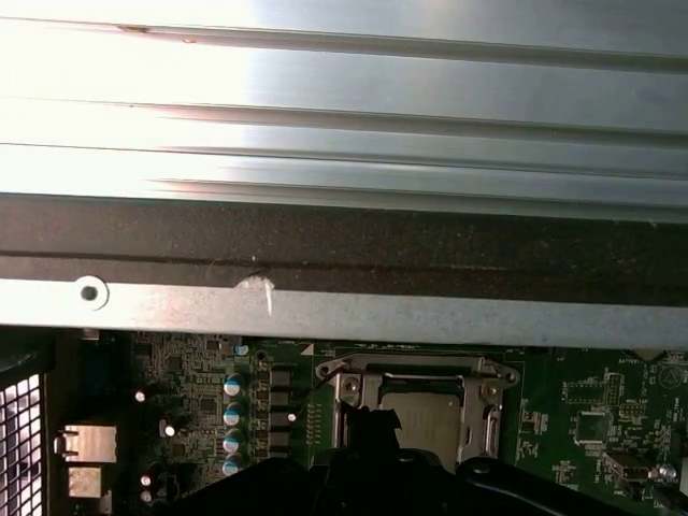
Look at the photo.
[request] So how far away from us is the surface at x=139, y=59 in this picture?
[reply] 22.1cm
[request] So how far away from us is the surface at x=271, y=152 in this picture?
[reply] 22.8cm
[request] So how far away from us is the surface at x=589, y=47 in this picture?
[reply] 22.2cm
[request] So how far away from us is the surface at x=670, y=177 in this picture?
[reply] 23.0cm
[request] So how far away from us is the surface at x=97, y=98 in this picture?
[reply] 22.3cm
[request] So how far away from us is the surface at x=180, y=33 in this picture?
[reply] 21.9cm
